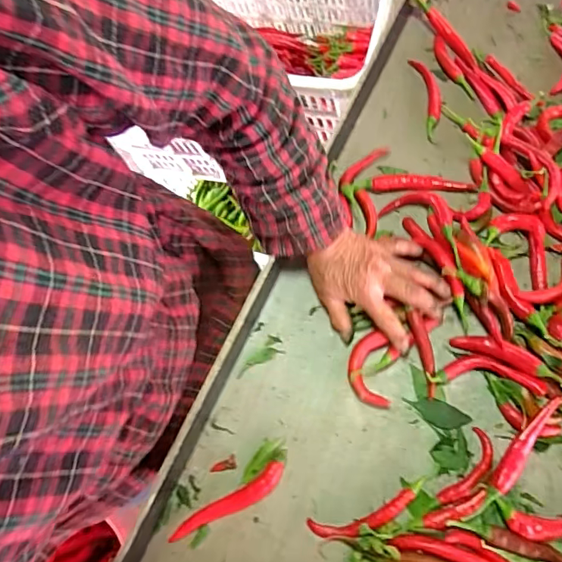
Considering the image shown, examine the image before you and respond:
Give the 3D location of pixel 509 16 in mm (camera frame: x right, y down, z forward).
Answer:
(361, -419, 634)

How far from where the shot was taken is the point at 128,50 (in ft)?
0.883

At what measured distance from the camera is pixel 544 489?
0.423 meters

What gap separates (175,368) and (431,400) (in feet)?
0.826

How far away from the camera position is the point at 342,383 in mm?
498

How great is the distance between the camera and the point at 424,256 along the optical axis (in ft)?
1.656

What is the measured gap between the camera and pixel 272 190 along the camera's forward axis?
44.1cm

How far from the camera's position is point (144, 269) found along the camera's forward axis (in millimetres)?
329

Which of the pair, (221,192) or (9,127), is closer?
(9,127)

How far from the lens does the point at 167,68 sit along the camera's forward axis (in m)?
0.298

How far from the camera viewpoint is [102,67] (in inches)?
9.33

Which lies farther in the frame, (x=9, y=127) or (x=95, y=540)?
(x=95, y=540)

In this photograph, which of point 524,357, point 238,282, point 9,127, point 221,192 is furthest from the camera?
point 221,192

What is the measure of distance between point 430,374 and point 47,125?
38.3cm

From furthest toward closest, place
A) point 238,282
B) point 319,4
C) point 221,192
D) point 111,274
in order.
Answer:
point 221,192 → point 319,4 → point 238,282 → point 111,274

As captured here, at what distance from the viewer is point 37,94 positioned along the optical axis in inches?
8.67

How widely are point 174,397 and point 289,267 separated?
18.3 centimetres

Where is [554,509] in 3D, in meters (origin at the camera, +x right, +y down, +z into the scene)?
(0.260, 0.216, 0.413)

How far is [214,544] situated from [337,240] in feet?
1.011

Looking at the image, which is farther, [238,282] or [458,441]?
[238,282]

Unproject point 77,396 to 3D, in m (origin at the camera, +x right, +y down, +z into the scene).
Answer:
(-0.098, 0.057, 0.273)

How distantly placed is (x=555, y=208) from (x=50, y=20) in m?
0.502

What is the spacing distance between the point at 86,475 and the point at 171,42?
27.0cm
